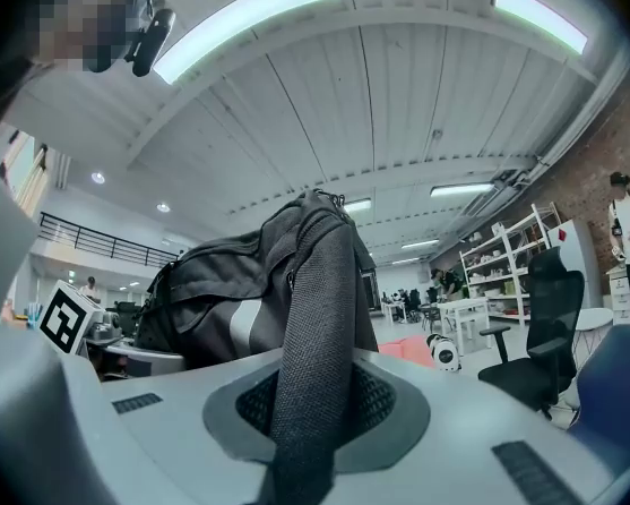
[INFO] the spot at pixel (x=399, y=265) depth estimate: 588.0 centimeters.
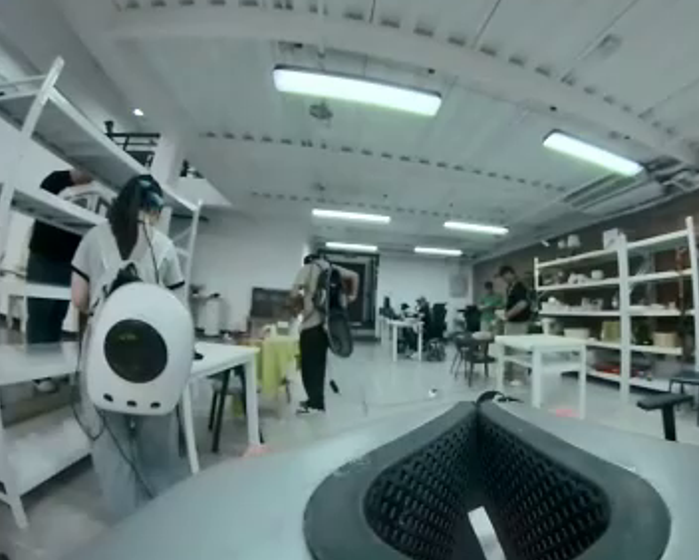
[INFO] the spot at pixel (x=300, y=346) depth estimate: 307.6 centimeters.
